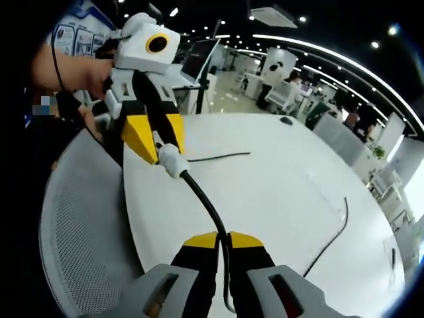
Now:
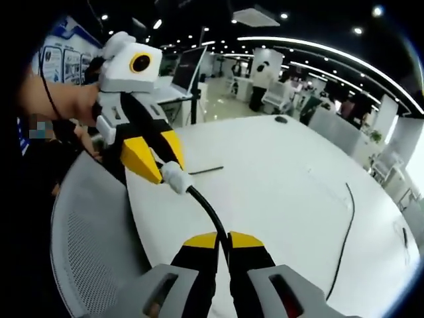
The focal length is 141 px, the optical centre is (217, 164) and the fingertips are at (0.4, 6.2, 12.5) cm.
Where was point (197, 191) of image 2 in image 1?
[192, 179]
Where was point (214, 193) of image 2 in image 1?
[210, 183]
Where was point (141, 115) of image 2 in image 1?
[150, 94]
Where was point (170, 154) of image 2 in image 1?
[171, 136]
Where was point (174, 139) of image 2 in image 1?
[178, 123]
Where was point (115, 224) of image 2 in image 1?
[106, 204]
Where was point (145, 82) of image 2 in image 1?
[159, 63]
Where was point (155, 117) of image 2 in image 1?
[164, 99]
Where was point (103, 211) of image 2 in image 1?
[95, 190]
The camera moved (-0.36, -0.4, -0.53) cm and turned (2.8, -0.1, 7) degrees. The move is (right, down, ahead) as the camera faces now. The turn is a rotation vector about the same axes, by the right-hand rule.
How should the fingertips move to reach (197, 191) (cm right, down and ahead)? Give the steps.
In image 1: (192, 179)
Lens distortion: small
Corrected for the turn = (192, 179) rotated by (-2.8, 0.1, -7) degrees = (195, 189)
Parallax in x = 195 − 197 = -2 px, too small to triangulate
Depth by eye ≈ 11.1 cm
Right of the camera = (x − centre x) × depth / focal length = (197 − 217) × 11.1 / 141 = -1.6 cm
Down from the camera = (y − centre y) × depth / focal length = (191 − 164) × 11.1 / 141 = 2.1 cm
From the fingertips = (right, down, depth) − fingertips = (-1.6, 2.1, 11.1) − (0.4, 6.2, 12.5) = (-2.0, -4.1, -1.4) cm
Between the fingers? no
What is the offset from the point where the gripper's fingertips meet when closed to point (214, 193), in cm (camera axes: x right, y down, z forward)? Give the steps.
In image 1: (210, 183)
Lens distortion: small
Corrected for the turn = (210, 183) rotated by (-2.8, 0.1, -7) degrees = (213, 191)
Parallax in y = 191 − 193 = -2 px, too small to triangulate
Depth by eye ≈ 36.0 cm
Right of the camera = (x − centre x) × depth / focal length = (214 − 217) × 36.0 / 141 = -0.8 cm
Down from the camera = (y − centre y) × depth / focal length = (193 − 164) × 36.0 / 141 = 7.4 cm
From the fingertips = (right, down, depth) − fingertips = (-0.8, 7.4, 36.0) − (0.4, 6.2, 12.5) = (-1.2, 1.2, 23.5) cm
Between the fingers? no
